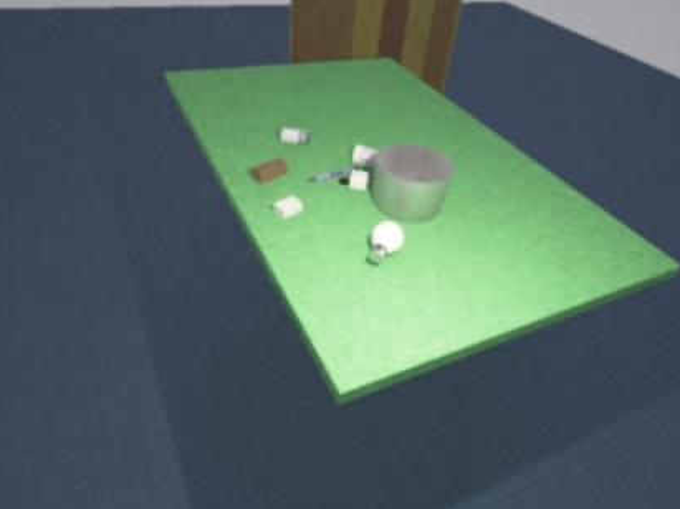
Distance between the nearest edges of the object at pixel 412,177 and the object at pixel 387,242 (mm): 66 millimeters
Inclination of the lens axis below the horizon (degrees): 40 degrees
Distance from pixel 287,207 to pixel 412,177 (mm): 298 millimeters
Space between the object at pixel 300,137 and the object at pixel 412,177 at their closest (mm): 227 millimeters
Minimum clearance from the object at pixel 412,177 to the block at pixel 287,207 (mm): 148 millimeters
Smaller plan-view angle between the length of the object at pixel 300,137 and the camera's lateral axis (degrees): 7 degrees
